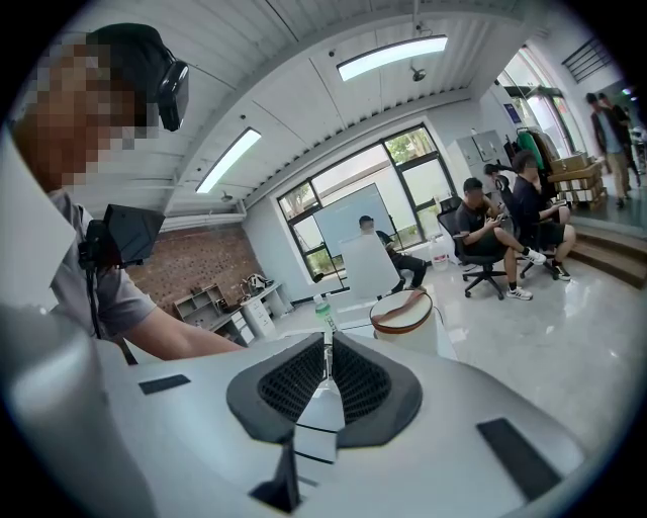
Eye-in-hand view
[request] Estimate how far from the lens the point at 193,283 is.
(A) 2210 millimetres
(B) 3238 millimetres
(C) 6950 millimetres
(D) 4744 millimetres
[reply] (A)
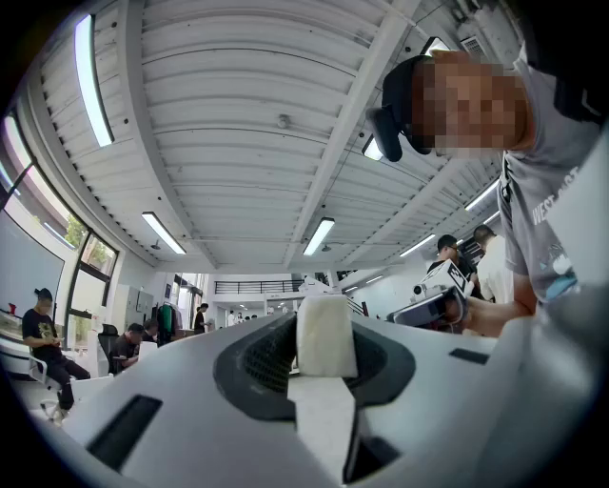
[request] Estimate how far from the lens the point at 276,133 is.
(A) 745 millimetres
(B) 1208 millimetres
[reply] (B)
